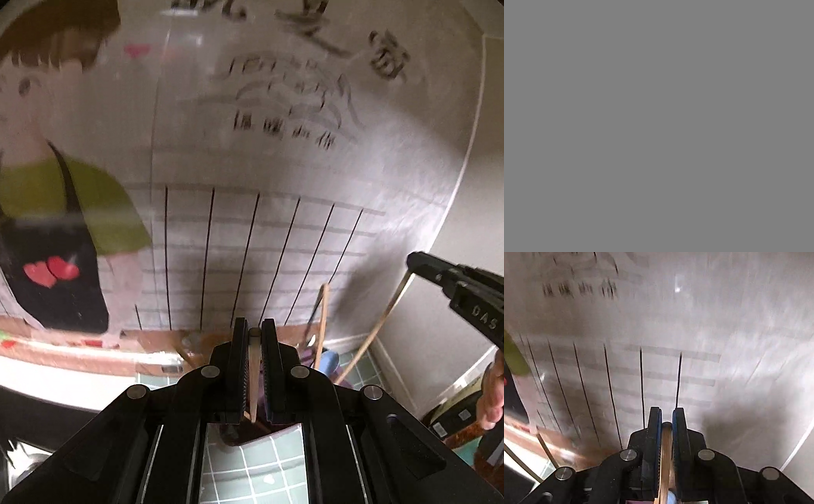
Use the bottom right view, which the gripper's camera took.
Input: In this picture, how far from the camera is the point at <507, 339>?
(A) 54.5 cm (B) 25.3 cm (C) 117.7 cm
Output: B
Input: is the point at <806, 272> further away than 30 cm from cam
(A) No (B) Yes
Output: A
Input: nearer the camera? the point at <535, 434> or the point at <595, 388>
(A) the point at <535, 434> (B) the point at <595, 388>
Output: B
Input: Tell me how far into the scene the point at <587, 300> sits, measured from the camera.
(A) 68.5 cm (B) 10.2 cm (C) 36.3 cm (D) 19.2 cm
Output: D
